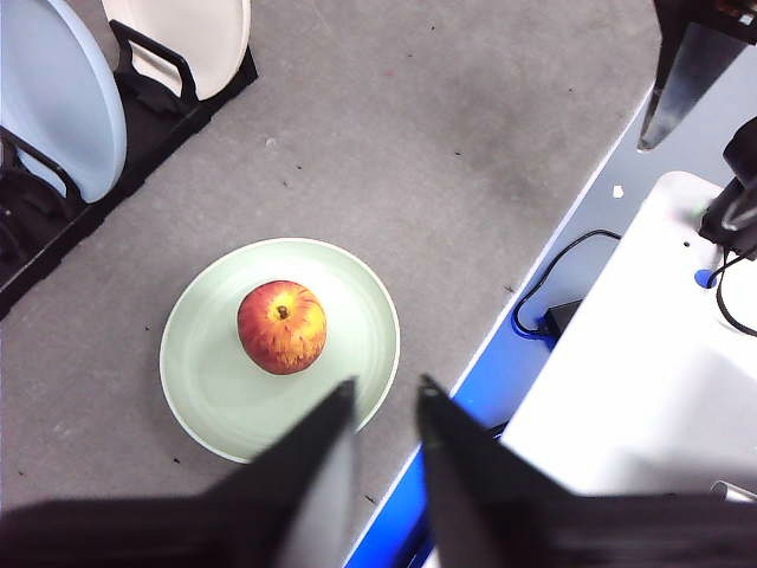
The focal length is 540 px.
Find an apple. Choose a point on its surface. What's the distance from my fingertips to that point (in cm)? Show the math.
Where the fingertips would meet: at (386, 393), depth ≈ 13.3 cm
Apple: at (279, 316), depth ≈ 41.0 cm
Forward = object depth - fingertip depth = 41.0 - 13.3 = 27.7 cm
Right of the fingertips ≈ -8.2 cm
Down from the fingertips ≈ -0.3 cm
Total distance = sqrt(forward^2 + right^2 + down^2) = sqrt(27.7^2 + (-8.2)^2 + (-0.3)^2) = 28.9 cm
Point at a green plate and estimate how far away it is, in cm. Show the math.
Location: (234, 407)
Opposite edges: (161, 378), (394, 311)
Size in pixels = sqrt((394 - 161)^2 + (378 - 311)^2) = 242 px
True size ≈ 20.0 cm
Distance from the camera = focal length * true size / size in pixels = 540 * 20.0 / 242 = 44.6 cm
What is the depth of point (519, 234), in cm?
52.3
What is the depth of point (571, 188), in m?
0.545
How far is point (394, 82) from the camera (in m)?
0.608
